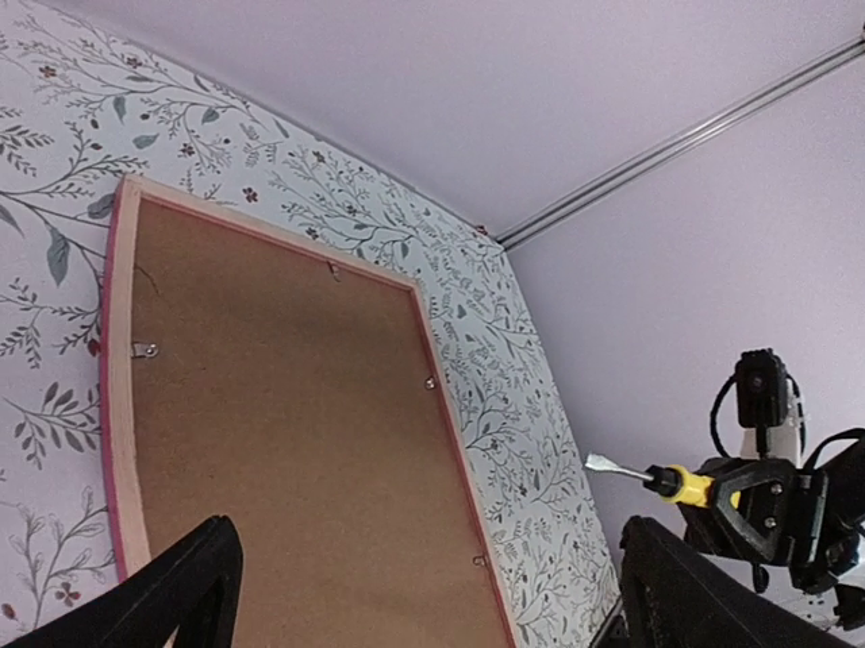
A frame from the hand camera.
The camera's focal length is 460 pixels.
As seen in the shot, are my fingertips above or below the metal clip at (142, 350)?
below
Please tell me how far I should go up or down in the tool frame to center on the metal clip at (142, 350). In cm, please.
2.8 down
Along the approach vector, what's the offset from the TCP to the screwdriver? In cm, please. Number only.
7.4
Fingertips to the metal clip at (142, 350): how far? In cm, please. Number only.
21.5
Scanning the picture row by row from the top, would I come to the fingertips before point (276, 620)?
yes
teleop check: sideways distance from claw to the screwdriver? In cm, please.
11.8 right
